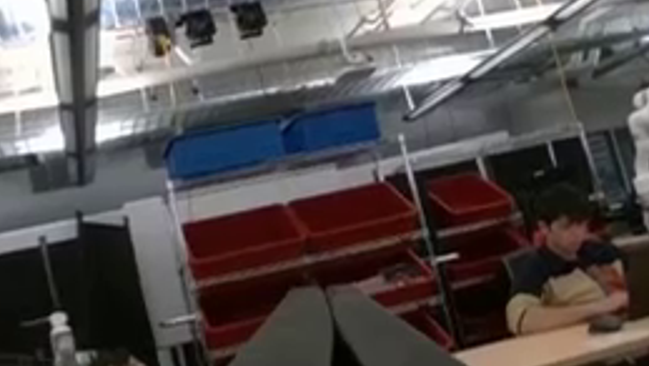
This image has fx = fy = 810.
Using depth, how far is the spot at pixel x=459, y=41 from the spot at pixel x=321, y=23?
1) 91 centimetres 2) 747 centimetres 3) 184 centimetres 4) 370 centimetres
1
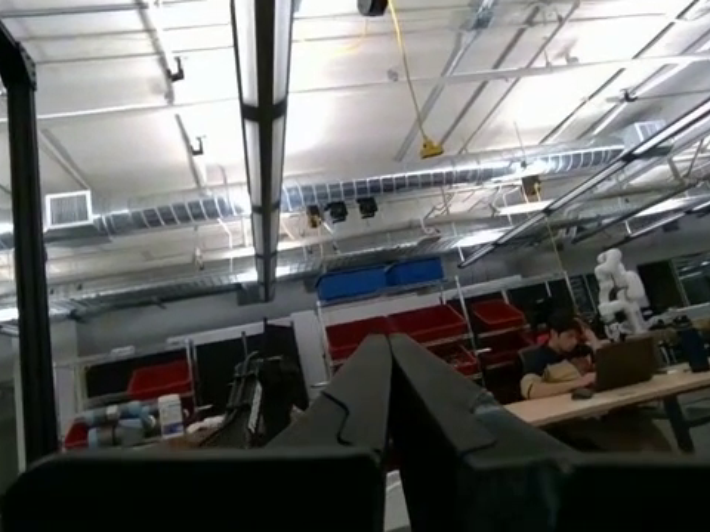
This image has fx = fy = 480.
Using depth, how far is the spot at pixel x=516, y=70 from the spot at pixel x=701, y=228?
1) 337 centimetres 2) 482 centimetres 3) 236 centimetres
1
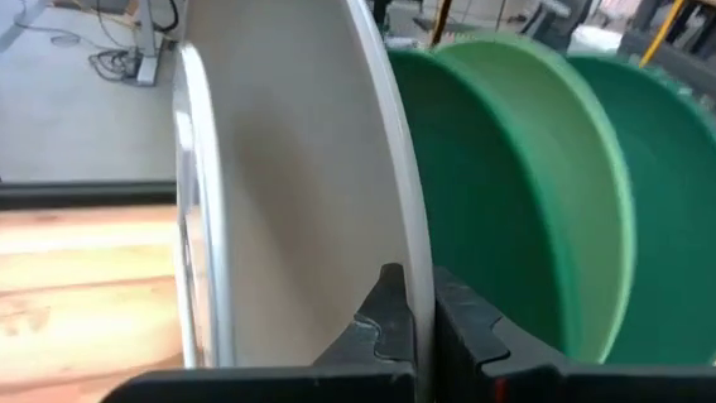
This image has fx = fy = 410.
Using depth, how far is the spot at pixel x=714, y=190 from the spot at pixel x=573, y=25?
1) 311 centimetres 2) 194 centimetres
1
